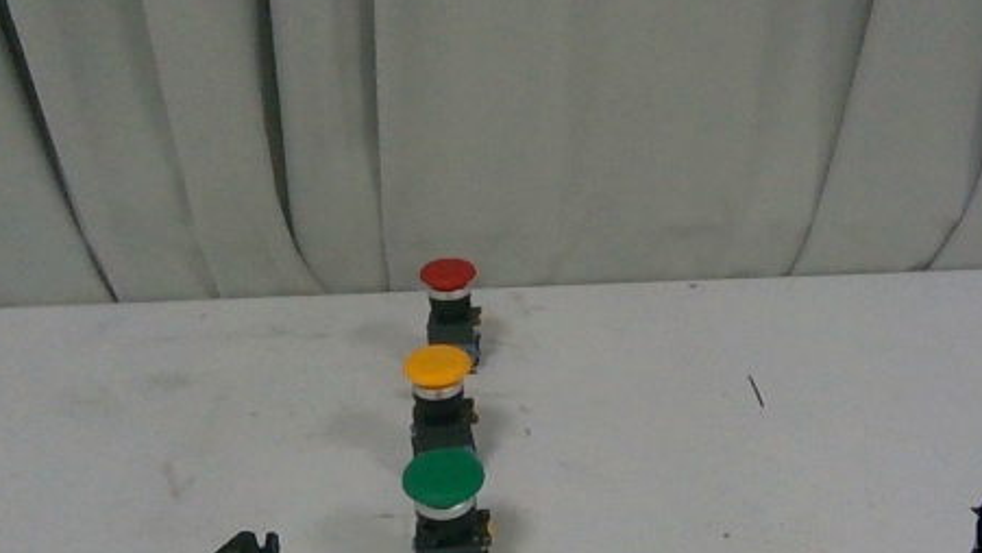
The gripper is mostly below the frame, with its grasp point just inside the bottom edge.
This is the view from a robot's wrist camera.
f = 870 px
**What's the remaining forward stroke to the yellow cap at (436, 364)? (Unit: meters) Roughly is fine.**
0.33

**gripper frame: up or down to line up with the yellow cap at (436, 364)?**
down

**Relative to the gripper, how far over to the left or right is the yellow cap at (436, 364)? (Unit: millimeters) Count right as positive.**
-55

